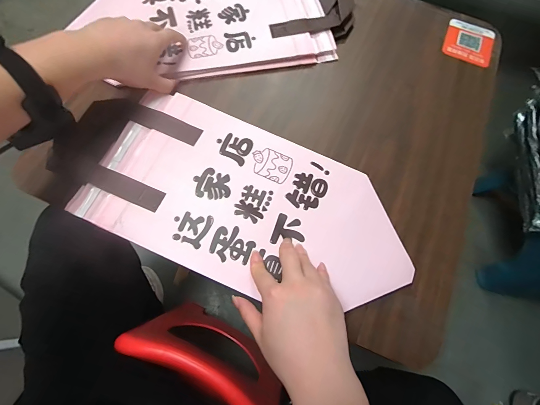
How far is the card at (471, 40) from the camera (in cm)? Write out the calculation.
Edges: (445, 35), (492, 50)
Physical size ≈ 8.6 cm
Size in the image = √((492 - 445)² + (50 - 35)²) = 49 px
Focal length ≈ 290 px
Depth = focal length · physical size / size in the image = 290 · 8.6 / 49 = 50.9 cm
